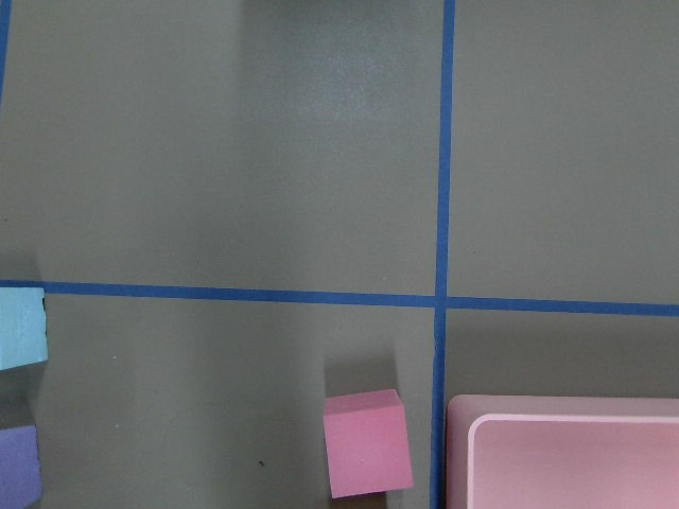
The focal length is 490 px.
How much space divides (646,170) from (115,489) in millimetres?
539

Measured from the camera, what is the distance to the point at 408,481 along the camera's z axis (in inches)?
13.72

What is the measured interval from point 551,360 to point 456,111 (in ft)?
0.764

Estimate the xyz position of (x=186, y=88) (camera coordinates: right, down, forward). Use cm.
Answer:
(-13.8, -14.7, 43.9)

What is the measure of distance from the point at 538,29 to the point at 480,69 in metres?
0.066

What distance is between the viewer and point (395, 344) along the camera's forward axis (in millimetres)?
423

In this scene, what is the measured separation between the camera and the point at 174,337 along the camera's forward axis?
0.422 meters

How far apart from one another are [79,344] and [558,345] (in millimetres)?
414

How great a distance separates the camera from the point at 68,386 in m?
0.419

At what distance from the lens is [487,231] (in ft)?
1.410

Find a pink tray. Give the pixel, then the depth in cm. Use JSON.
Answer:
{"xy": [562, 457], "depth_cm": 41.7}

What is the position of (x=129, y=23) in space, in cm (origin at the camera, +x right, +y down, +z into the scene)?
(-19.0, -20.8, 44.3)

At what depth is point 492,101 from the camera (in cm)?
43.8

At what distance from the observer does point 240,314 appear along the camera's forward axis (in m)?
0.424

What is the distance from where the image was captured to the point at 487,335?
42.3 cm
